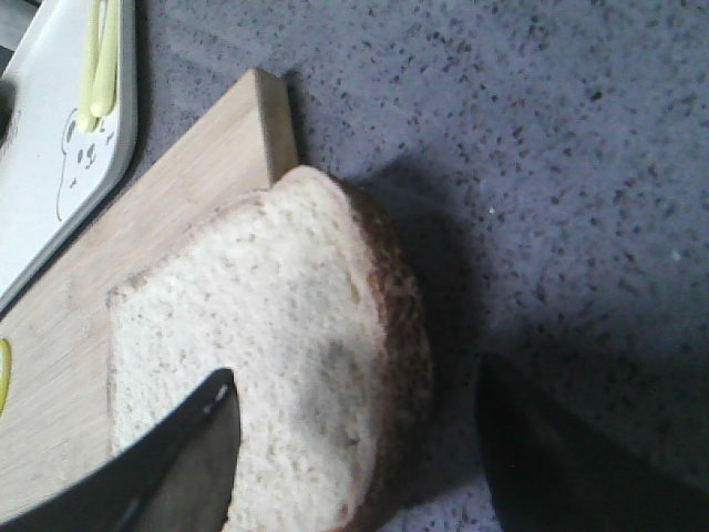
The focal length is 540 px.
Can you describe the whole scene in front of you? A slice of pale bread with a brown crust lies on a light wooden board, which sits on a dark, speckled surface. In the upper left is part of a white tray or plate with a line drawing on it and pale yellow-green rods with rounded ends. My two dark gripper fingers reach in from the bottom edge, looking blurry.
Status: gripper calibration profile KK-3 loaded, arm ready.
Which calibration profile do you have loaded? The loaded calibration profile is KK-3.
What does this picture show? It shows a slice of bread with a brown crust resting on a wooden board on a dark speckled surface, with two dark gripper fingers at the bottom.
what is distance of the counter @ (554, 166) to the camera Maybe 0.136 m.
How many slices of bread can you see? One slice
